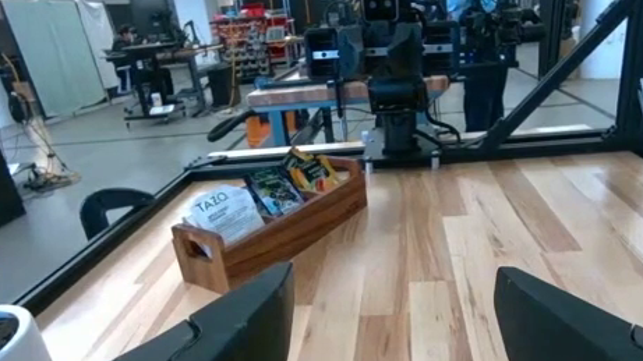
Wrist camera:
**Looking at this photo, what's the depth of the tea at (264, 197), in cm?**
52.5 centimeters

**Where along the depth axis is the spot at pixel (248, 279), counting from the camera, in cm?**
45.8 centimeters

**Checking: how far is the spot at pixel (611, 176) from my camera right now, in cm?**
56.8 centimeters

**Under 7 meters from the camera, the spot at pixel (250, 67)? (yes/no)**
yes

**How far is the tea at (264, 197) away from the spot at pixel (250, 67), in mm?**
4256 millimeters

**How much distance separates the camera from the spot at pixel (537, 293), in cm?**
8.5 centimeters

